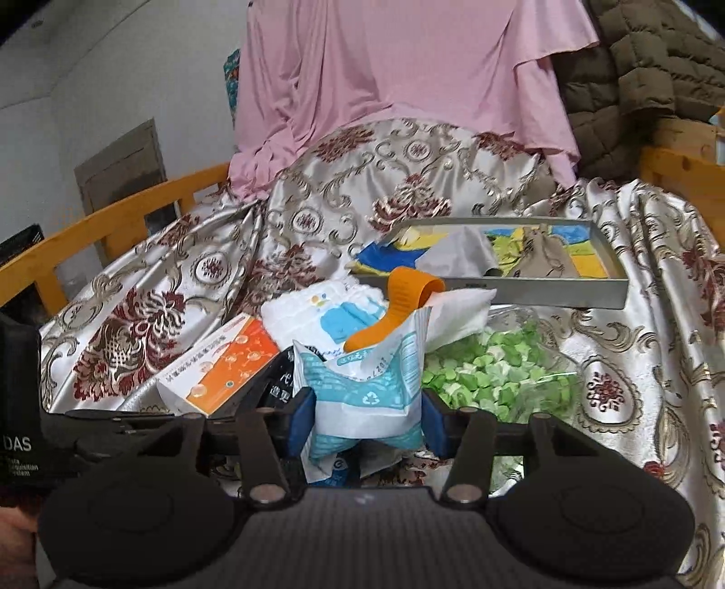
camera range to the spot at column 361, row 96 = 922 millimeters
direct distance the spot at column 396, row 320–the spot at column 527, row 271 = 187 millimeters
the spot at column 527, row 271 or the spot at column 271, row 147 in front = the spot at column 527, row 271
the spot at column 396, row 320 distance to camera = 278 millimeters
